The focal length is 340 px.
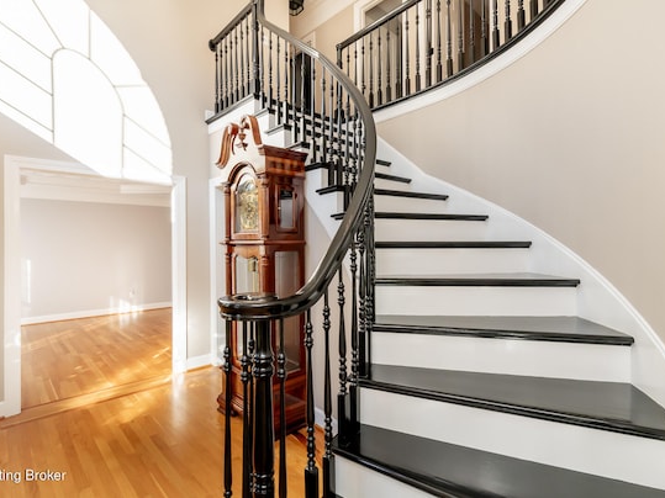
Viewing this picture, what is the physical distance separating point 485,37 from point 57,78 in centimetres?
338

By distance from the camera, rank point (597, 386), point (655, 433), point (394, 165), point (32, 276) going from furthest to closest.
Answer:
point (32, 276) > point (394, 165) > point (597, 386) > point (655, 433)

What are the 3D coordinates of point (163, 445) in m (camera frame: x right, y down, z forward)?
(-1.07, 1.25, 2.15)

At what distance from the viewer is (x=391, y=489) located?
1.09 m

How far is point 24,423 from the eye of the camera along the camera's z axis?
7.99 ft

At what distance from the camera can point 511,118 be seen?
2.17 meters

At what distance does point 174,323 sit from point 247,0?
12.5 ft

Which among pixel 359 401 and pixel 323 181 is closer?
pixel 359 401

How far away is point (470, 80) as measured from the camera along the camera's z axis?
249 cm

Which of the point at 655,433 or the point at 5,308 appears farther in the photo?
the point at 5,308

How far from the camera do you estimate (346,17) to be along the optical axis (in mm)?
4687

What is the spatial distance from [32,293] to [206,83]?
465 centimetres

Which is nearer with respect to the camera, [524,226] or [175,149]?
[524,226]

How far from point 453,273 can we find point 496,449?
101 cm

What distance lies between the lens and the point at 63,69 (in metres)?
2.81

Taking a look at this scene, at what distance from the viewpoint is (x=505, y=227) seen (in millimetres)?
2267

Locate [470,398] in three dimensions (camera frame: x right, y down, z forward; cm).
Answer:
(47, 51, 117)

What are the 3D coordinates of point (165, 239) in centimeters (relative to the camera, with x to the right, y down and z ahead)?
(-337, -19, 685)

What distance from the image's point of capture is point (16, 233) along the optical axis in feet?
8.58

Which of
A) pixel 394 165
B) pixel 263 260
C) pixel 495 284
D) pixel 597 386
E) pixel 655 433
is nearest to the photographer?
pixel 655 433

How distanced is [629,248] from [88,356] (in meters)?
4.79

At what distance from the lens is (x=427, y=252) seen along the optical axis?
1.98 meters

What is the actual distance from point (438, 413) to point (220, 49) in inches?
157
